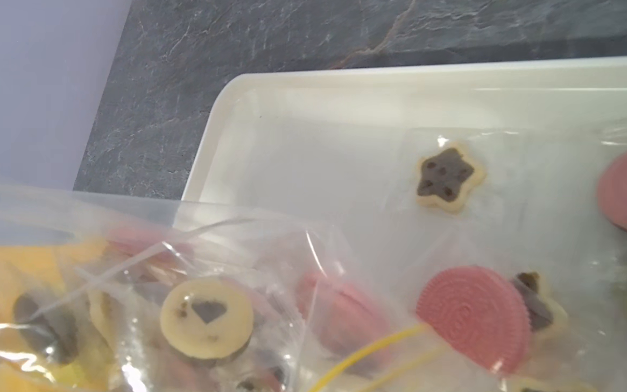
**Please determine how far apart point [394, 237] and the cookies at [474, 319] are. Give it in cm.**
5.5 cm

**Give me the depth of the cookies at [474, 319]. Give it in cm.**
14.6 cm

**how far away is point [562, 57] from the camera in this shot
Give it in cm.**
17.7 cm

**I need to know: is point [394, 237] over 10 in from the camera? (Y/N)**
N

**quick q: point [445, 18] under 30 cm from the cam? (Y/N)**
Y

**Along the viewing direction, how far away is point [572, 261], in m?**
0.146 m

